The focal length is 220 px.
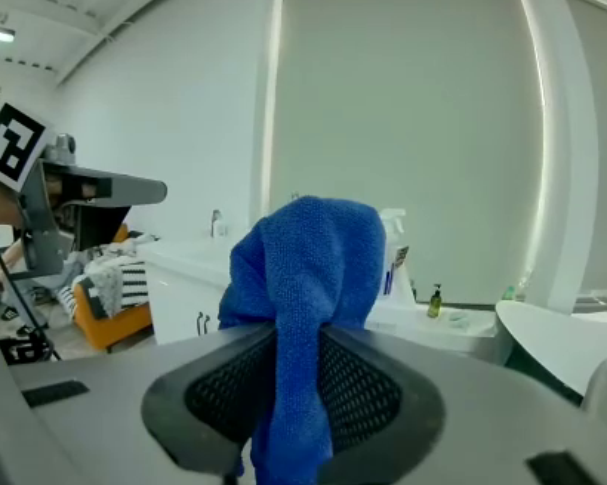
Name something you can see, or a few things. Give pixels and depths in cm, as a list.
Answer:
- blue cloth (310,268): 10.0 cm

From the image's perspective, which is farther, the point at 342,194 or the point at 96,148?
the point at 96,148

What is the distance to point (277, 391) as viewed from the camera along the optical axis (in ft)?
0.32

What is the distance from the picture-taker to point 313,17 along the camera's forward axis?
0.90 meters

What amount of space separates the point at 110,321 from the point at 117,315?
0.178ft

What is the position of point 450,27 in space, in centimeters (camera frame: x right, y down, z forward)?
(76.1, -105.1, 70.3)

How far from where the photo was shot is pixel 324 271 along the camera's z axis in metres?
0.10

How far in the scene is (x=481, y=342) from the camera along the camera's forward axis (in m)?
0.89

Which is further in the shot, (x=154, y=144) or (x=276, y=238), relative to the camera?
(x=154, y=144)

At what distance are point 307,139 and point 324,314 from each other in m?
1.14

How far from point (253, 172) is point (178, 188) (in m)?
0.58

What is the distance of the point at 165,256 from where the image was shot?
76.0 cm

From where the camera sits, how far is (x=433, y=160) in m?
0.93

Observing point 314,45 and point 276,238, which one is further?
point 314,45

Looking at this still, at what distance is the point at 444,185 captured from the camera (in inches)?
36.97

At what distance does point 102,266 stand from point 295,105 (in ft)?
4.63

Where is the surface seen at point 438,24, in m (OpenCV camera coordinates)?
(0.704, -1.073, 0.717)

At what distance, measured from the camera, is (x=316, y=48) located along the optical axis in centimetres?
94.4
